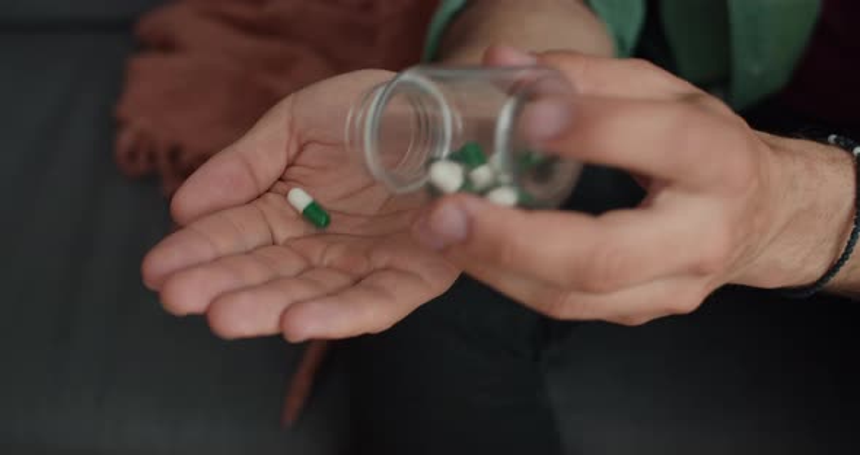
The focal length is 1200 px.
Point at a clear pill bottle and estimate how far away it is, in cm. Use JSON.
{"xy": [462, 133], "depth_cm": 41.6}
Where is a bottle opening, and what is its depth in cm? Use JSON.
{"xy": [401, 131], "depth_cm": 43.0}
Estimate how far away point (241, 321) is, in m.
0.40
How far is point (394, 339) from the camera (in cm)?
54.7
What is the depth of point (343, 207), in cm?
48.0
